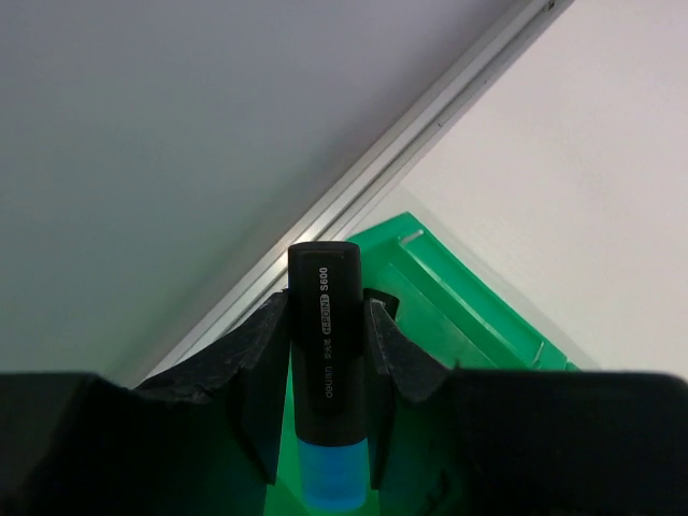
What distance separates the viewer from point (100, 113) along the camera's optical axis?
14.5 cm

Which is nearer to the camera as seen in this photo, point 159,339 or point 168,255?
point 168,255

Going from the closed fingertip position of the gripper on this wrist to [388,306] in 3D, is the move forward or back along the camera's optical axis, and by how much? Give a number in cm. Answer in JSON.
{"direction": "forward", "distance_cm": 10.8}

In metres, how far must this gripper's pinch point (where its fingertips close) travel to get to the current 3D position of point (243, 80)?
0.110

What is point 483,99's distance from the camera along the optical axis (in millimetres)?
294

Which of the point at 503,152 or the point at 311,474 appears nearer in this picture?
the point at 311,474

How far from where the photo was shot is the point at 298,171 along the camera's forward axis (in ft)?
0.906

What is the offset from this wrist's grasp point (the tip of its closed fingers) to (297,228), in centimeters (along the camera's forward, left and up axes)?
(16.2, 2.8, 4.1)

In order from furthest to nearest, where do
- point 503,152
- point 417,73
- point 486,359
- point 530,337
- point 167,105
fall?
point 417,73 > point 503,152 > point 486,359 > point 530,337 > point 167,105

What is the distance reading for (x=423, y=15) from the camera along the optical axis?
260 millimetres

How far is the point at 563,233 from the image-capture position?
0.881ft

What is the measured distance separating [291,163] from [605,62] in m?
0.228

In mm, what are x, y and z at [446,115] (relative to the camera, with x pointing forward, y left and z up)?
(303, -74, 105)

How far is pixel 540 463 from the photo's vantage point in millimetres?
30

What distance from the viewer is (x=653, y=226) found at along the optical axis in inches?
10.34

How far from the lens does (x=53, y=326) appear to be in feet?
0.660

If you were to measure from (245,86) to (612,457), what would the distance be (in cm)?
19.4

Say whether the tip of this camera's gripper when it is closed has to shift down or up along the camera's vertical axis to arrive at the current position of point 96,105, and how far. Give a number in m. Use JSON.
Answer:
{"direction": "up", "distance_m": 0.070}

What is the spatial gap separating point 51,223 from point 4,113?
49 mm

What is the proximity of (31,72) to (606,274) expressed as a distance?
296mm

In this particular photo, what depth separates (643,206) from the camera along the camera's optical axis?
0.871ft

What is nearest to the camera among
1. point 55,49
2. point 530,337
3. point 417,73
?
point 55,49

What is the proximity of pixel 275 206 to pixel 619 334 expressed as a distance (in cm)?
23.0

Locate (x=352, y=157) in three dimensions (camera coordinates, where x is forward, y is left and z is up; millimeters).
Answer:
(312, -6, 77)

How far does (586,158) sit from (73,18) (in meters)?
0.285

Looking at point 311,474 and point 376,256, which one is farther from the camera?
point 376,256

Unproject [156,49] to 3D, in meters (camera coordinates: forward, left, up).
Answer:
(0.144, 0.065, 0.073)
